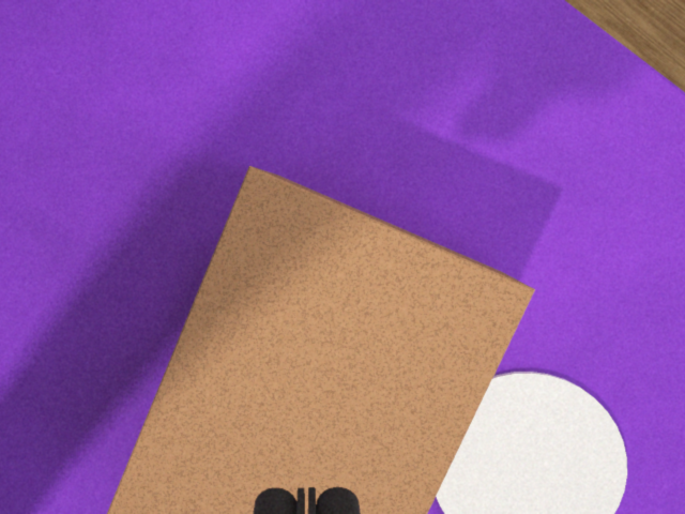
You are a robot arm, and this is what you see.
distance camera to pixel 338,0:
317 millimetres
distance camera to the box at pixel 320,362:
258 millimetres
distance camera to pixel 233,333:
260 millimetres
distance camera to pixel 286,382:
260 millimetres
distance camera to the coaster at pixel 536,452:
325 millimetres
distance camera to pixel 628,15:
1195 millimetres
